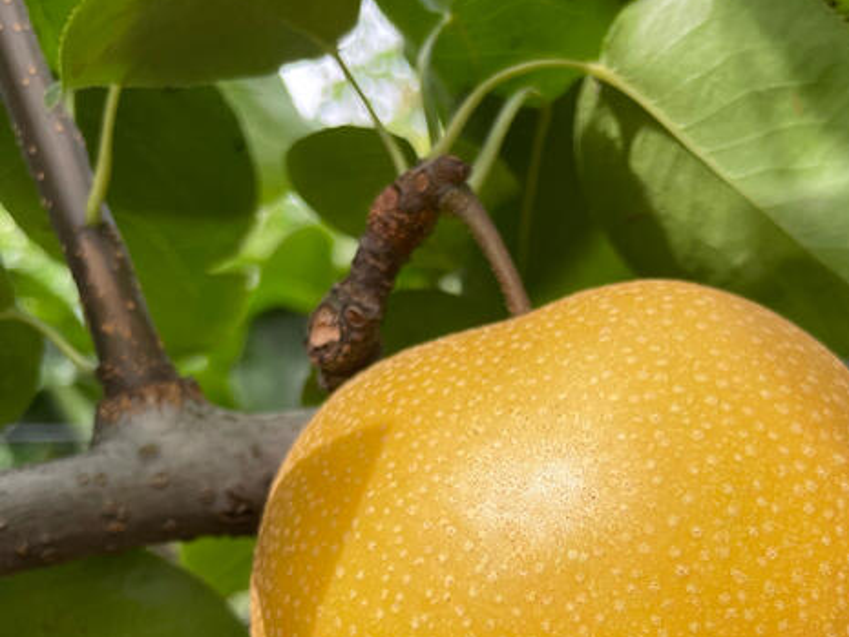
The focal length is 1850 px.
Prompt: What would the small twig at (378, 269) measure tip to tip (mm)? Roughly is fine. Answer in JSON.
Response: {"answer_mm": 38}

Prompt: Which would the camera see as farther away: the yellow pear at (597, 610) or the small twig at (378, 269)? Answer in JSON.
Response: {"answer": "small twig"}

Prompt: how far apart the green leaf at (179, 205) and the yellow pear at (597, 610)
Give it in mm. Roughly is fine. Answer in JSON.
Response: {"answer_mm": 155}

